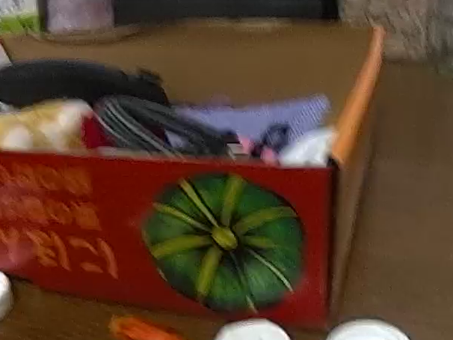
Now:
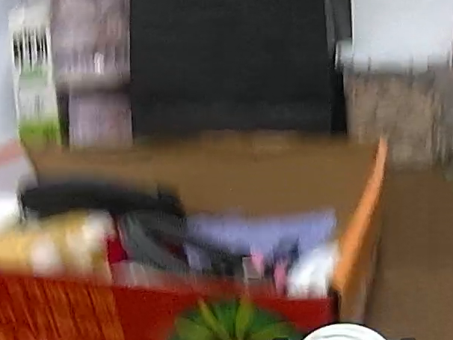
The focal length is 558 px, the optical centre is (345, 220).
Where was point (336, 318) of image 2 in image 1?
[334, 198]
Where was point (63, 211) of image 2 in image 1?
[38, 101]
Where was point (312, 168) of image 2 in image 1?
[303, 53]
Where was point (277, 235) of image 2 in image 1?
[266, 120]
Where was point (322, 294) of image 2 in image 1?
[320, 163]
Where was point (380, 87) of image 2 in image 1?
out of view
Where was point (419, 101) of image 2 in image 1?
out of view
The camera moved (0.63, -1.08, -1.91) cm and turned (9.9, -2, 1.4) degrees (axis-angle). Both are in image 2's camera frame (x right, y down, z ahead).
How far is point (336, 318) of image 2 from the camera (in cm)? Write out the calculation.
In image 1: (334, 198)
Lens distortion: small
With the camera's turn undone = (334, 198) rotated by (-9.9, 2, -1.4) degrees = (354, 295)
Parallax in y = 295 - 318 = -23 px
Pixels from centre = 295 - 220 = 75 px
Depth = (focal length · move down - pixels from centre · move ahead) / parallax = (558 · (-1.08) - 75 · (-1.91)) / (-23) = (-602.64 - (-143.25)) / (-23) = -459.39 / (-23) = 20.0 cm
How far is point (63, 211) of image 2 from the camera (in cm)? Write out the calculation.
In image 1: (38, 101)
Lens distortion: too large to triangulate
Estimated depth ≈ 31.9 cm
